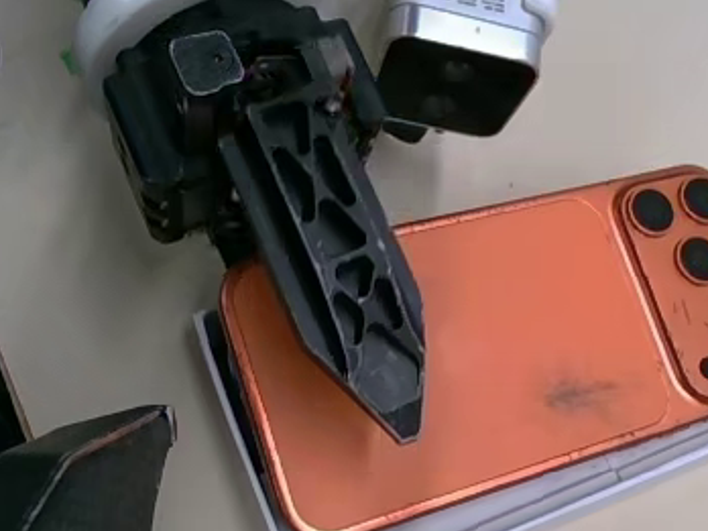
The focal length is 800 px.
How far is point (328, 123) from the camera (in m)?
0.177
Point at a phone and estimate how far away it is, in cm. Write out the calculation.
Location: (601, 314)
Edge pixels: (463, 214), (548, 468)
Span in the image = √((548 - 463)² + (468 - 214)²) = 268 px
True span ≈ 7.7 cm
Distance = focal length · true span / span in the image = 800 · 7.7 / 268 = 23.0 cm
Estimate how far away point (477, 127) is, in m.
0.238
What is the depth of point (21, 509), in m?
0.065
